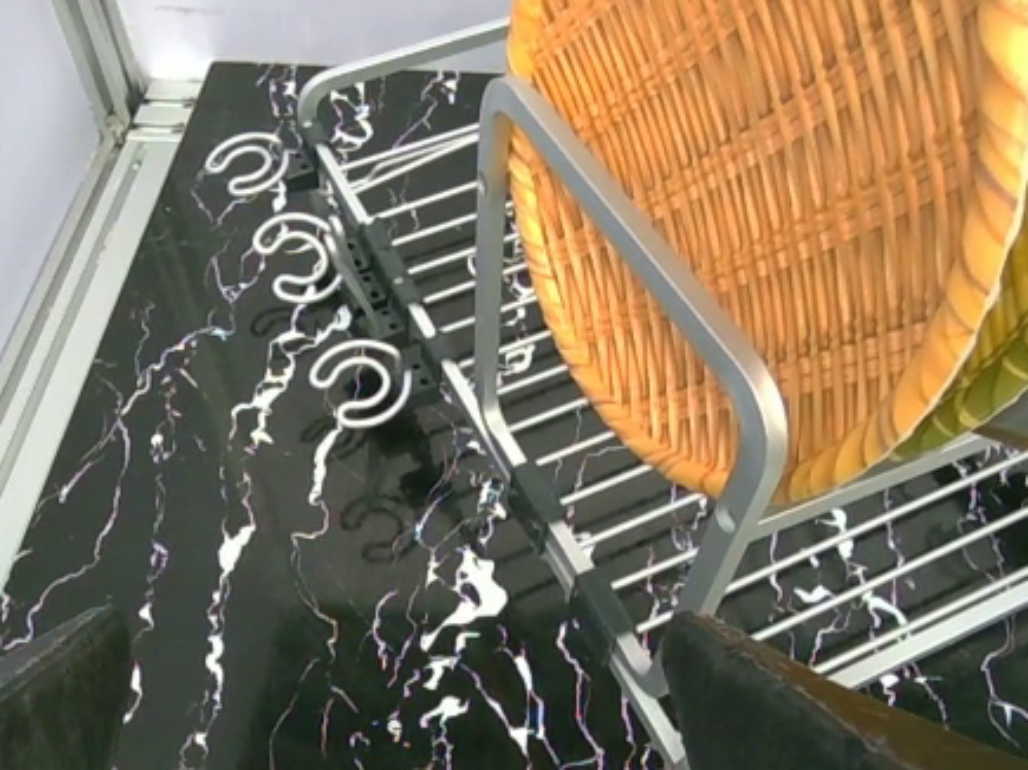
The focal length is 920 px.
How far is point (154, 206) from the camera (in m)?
0.602
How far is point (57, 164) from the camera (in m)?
0.636
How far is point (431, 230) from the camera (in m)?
0.573
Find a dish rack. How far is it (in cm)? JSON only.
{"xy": [426, 251], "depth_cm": 56.5}
